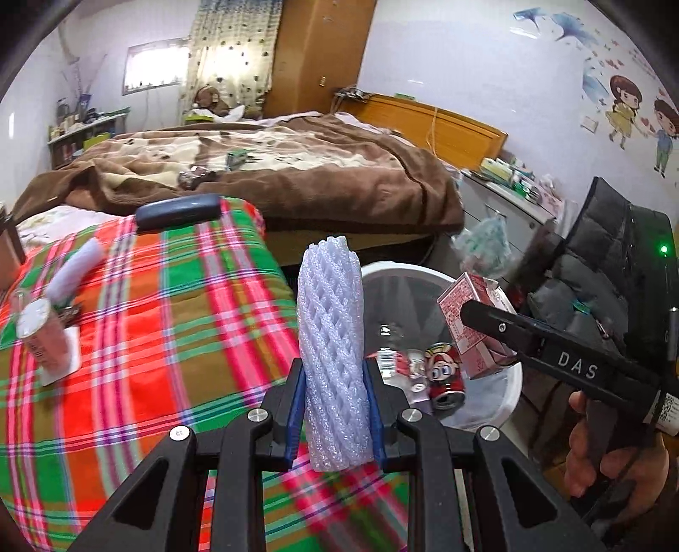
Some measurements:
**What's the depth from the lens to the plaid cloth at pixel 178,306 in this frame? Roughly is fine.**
Approx. 23 cm.

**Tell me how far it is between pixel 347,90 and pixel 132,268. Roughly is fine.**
Approx. 208 cm.

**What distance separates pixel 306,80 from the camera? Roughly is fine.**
Approx. 147 cm.

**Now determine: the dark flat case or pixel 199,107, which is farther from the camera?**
Pixel 199,107.

